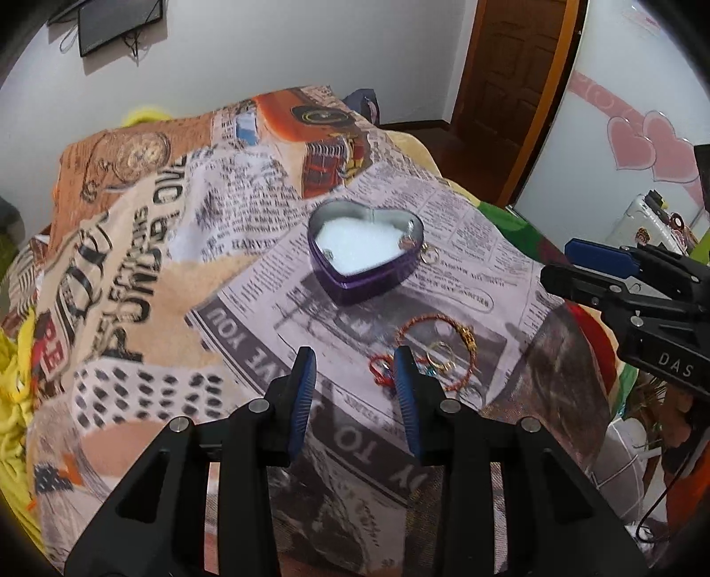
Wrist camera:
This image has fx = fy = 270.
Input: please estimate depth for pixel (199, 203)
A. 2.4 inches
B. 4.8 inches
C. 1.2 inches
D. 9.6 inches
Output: D
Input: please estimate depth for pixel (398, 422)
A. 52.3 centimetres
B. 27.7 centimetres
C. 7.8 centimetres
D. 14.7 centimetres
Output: D
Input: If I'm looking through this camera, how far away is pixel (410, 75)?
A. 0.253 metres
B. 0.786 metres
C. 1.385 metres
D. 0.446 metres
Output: C
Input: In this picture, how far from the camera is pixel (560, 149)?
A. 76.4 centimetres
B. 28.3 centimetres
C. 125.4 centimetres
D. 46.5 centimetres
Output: A
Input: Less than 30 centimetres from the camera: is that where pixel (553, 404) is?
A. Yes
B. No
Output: A
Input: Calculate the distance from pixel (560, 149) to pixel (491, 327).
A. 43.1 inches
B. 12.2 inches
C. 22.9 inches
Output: A
